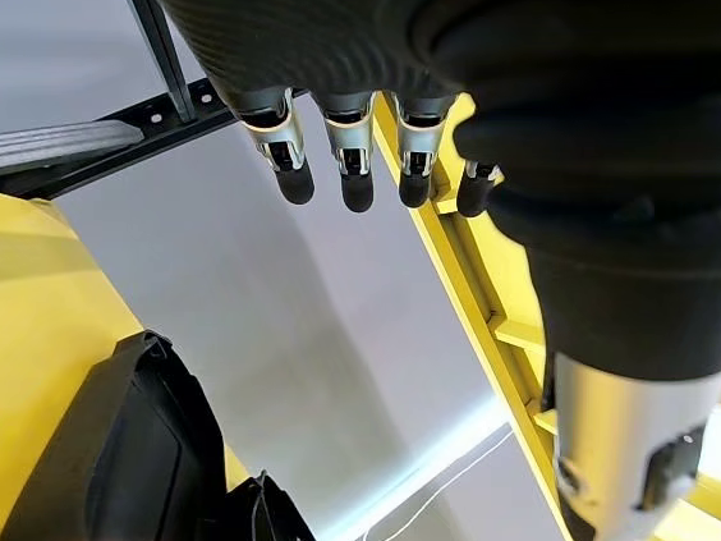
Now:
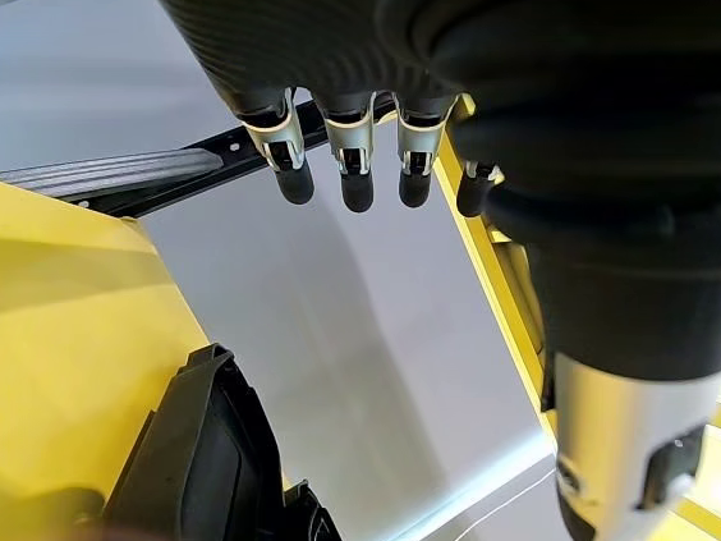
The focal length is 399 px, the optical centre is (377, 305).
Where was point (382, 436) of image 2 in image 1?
[345, 414]
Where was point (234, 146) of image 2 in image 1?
[155, 117]
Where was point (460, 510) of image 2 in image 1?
[429, 479]
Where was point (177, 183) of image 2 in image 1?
[91, 159]
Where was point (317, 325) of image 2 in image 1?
[270, 308]
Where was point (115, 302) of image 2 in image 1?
[21, 290]
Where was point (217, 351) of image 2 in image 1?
[148, 336]
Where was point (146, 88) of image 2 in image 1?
[59, 61]
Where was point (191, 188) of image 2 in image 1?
[108, 165]
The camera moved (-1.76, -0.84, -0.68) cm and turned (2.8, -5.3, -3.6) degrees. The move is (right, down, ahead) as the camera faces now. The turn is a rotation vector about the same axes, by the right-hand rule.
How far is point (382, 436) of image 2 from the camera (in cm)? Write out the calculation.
Match in image 1: (345, 414)
Lens distortion: small
Corrected for the turn = (345, 414) rotated by (-2.8, 5.3, 3.6) degrees = (374, 434)
Shift in x = 374 - 382 = -8 px, too small to triangulate
Depth ≈ 92.9 cm
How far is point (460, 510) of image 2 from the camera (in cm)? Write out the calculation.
Match in image 1: (429, 479)
Lens distortion: small
Corrected for the turn = (429, 479) rotated by (-2.8, 5.3, 3.6) degrees = (457, 510)
Shift in x = 457 - 460 = -3 px, too small to triangulate
Depth ≈ 100.6 cm
